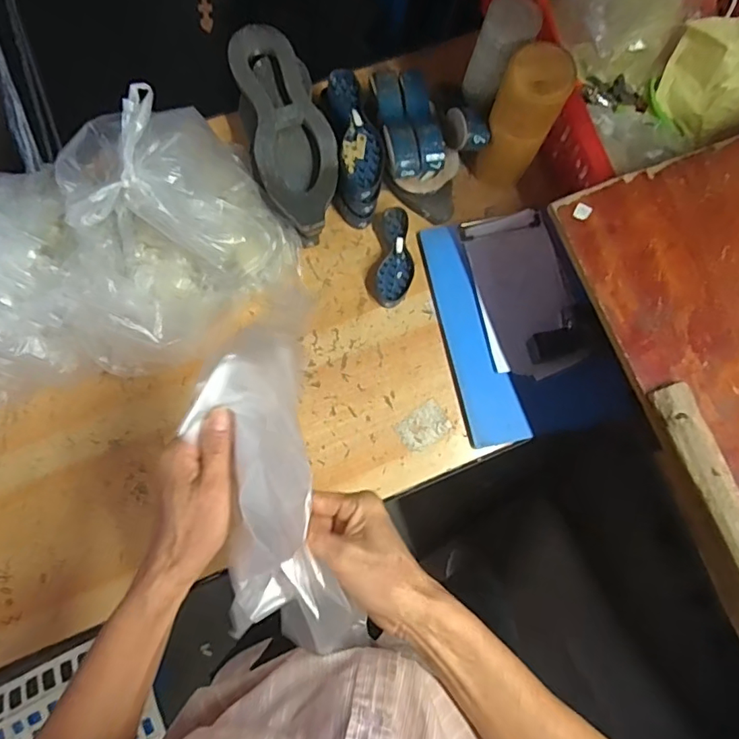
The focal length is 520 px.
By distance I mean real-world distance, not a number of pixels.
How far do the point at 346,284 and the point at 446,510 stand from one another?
79.5 centimetres

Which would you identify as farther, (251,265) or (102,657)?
(251,265)

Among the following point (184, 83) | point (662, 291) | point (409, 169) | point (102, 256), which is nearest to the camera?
point (662, 291)

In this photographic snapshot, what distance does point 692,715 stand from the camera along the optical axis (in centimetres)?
127.6

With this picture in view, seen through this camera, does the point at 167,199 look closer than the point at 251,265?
Yes

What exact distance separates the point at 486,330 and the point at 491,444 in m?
0.156

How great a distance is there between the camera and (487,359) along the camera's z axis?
70.8 centimetres

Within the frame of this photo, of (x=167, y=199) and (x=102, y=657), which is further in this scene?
(x=167, y=199)

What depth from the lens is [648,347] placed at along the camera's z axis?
507mm

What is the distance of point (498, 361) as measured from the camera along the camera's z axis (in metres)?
0.704

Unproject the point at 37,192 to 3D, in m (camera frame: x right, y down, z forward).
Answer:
(-0.394, -0.211, 0.617)

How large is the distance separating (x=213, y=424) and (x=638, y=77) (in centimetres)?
76.6

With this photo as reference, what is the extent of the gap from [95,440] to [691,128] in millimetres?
914

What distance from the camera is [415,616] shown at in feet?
1.201

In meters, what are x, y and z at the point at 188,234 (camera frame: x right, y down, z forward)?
(-0.209, -0.156, 0.601)

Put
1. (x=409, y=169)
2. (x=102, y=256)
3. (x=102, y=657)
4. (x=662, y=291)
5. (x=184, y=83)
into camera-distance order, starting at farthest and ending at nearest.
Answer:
1. (x=184, y=83)
2. (x=409, y=169)
3. (x=102, y=256)
4. (x=662, y=291)
5. (x=102, y=657)

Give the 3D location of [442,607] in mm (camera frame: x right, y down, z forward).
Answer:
(52, 168, 366)

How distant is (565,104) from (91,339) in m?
0.623

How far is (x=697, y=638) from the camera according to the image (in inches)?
50.06

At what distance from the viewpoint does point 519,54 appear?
0.572 metres

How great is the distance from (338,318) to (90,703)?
498 mm

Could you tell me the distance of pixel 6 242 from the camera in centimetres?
55.5

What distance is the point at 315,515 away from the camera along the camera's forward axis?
41.0 centimetres
